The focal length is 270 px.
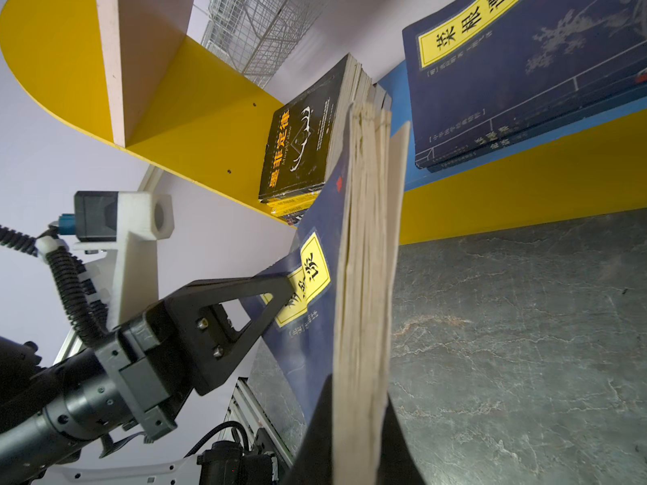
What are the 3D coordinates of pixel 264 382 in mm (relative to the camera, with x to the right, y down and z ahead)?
(-141, 323, 702)

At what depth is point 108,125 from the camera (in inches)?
14.58

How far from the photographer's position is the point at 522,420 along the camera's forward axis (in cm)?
24.8

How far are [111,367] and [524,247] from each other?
376 millimetres

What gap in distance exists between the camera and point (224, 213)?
786 millimetres

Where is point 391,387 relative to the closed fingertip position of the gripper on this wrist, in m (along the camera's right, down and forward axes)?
(0.090, 0.146, 0.290)

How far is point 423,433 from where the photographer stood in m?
0.325

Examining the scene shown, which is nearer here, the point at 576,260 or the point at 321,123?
the point at 576,260

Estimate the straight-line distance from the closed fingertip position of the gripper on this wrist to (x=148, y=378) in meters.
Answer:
0.135

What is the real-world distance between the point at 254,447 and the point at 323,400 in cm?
67.0

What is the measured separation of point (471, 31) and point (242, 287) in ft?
0.858

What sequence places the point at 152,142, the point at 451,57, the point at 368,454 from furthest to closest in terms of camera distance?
1. the point at 152,142
2. the point at 451,57
3. the point at 368,454

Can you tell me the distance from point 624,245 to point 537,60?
0.188 m

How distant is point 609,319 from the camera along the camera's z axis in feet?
0.712

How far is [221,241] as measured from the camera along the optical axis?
2.568ft

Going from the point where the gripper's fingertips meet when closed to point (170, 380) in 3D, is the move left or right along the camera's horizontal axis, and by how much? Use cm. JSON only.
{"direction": "left", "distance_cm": 10.1}

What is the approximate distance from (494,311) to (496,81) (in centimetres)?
23.1

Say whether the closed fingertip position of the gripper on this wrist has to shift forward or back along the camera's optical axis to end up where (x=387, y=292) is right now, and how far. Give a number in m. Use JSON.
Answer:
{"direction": "back", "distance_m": 0.020}

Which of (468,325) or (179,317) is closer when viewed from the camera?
(179,317)

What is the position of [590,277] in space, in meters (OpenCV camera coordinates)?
(0.256, 0.032, 0.235)

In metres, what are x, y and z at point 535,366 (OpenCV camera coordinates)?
(0.210, 0.115, 0.252)

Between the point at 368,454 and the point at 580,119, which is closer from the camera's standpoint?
the point at 368,454

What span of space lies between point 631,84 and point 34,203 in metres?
0.897

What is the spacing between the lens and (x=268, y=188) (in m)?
0.443

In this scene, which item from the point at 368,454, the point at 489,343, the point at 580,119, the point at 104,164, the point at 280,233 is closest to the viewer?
the point at 368,454

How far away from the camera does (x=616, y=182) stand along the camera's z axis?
9.07 inches

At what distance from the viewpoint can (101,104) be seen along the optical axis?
14.46 inches
